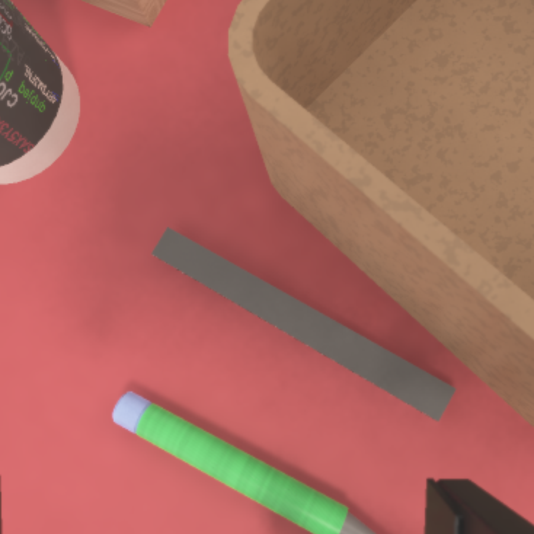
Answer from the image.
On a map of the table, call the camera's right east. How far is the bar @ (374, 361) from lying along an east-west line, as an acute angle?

30°

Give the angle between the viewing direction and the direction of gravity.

14°

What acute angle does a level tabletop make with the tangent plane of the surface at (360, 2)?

90°

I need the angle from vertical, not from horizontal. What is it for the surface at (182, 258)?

90°

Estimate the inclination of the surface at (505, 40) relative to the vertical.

90°

